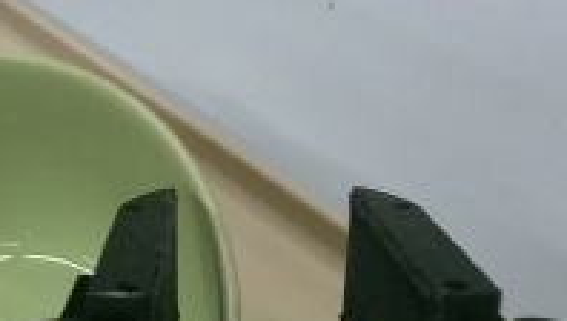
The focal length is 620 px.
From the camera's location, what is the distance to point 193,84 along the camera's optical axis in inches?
7.92

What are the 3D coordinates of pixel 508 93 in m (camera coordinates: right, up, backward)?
(0.065, 0.019, -0.192)

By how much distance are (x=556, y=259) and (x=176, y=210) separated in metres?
0.108

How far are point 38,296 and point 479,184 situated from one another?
0.121 meters

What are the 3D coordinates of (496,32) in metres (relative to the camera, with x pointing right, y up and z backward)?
(0.065, 0.039, -0.206)

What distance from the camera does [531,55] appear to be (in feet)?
0.654

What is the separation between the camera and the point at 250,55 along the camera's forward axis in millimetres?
207

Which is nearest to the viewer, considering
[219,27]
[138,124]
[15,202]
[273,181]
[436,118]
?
[138,124]

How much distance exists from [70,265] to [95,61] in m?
0.072

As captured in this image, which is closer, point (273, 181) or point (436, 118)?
point (273, 181)

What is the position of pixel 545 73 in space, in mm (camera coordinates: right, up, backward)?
(76, 25, -195)

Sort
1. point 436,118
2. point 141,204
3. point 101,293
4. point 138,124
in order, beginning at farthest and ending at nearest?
1. point 436,118
2. point 138,124
3. point 141,204
4. point 101,293

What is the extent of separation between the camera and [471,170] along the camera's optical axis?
177 millimetres

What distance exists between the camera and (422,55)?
0.202 m

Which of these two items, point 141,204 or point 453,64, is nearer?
point 141,204

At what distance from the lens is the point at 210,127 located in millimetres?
179

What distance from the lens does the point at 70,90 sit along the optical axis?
0.393ft

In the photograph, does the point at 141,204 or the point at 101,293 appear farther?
the point at 141,204

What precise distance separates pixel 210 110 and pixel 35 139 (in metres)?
0.071

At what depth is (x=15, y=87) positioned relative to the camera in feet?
0.403

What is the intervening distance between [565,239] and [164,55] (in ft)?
0.432

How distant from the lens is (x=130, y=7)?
0.224 meters

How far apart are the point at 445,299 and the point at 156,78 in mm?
148
